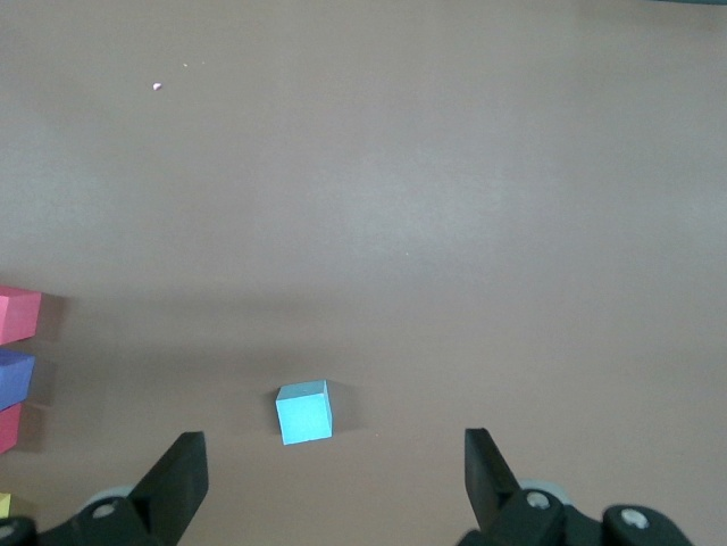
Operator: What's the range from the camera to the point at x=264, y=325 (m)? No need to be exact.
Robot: 0.60 m
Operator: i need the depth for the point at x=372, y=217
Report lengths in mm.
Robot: 595 mm
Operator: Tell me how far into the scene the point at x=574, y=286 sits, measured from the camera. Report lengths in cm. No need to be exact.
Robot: 62 cm
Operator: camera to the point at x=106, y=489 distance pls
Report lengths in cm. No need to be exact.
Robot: 60 cm
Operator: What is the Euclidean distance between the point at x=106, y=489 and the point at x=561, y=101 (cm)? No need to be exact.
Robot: 82 cm
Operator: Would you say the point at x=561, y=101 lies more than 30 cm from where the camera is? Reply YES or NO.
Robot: YES
